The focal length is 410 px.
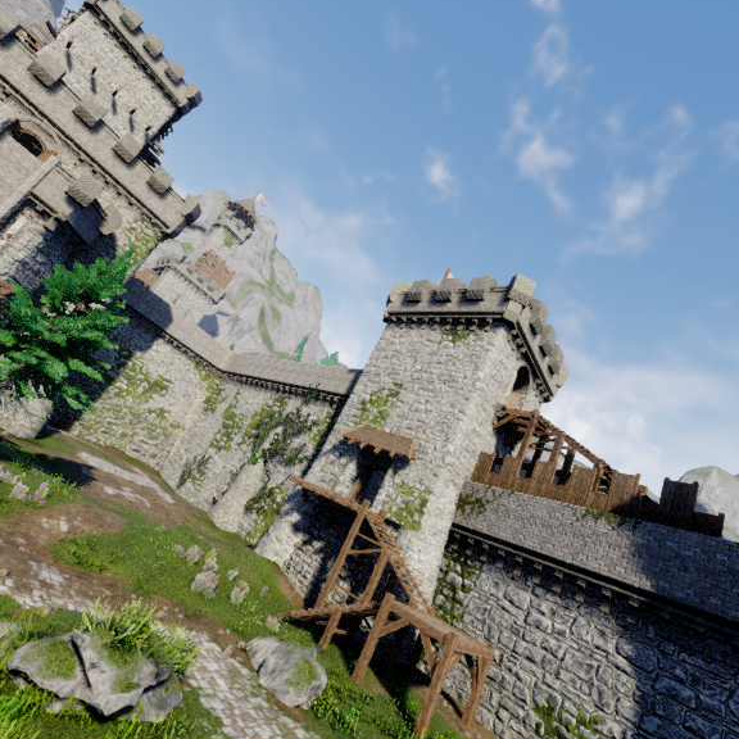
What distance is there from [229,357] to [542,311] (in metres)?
35.9

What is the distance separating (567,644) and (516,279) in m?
19.7

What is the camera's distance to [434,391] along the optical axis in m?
26.2

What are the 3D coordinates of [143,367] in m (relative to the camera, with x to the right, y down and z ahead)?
(-23.81, -0.11, 43.26)

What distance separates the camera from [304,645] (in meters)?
14.1

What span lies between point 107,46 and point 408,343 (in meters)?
42.3

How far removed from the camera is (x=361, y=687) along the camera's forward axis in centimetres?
1507

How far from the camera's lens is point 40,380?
733 inches

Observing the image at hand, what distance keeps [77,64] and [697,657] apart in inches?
2355

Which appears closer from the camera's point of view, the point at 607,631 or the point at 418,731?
the point at 418,731

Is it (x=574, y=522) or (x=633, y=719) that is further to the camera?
(x=574, y=522)

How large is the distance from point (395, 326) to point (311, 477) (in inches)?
510

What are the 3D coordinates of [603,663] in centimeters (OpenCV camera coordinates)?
(878, 1105, 1504)

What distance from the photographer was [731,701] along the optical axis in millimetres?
12323

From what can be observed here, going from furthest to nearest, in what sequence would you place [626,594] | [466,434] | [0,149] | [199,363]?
1. [199,363]
2. [0,149]
3. [466,434]
4. [626,594]

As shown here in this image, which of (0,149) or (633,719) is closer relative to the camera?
(633,719)

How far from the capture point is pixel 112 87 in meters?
41.4

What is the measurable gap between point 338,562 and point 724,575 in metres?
15.6

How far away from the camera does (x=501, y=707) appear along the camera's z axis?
16581mm

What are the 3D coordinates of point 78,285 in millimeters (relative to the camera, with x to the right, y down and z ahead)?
(-13128, -3759, 18692)

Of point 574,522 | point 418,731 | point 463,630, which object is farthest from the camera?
point 463,630

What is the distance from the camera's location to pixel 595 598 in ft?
53.9

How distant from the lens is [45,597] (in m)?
10.7
